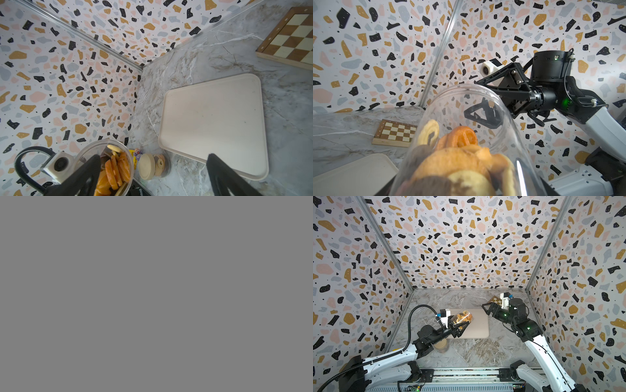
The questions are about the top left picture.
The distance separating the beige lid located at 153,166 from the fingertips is 35 centimeters.
